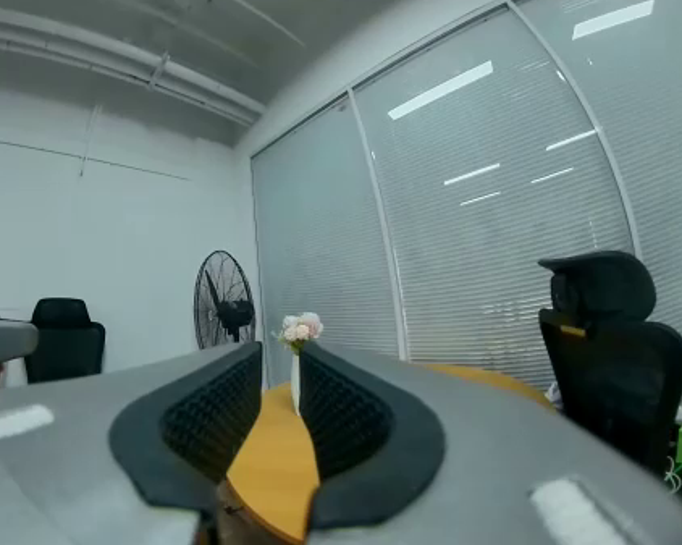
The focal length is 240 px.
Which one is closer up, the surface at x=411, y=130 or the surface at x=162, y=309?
the surface at x=411, y=130

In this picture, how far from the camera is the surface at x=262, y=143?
187 cm

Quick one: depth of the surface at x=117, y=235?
123 cm

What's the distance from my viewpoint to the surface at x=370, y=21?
120 cm

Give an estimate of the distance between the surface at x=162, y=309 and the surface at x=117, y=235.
64 cm

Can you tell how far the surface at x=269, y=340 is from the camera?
193 cm

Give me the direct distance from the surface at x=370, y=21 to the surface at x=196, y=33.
146 cm

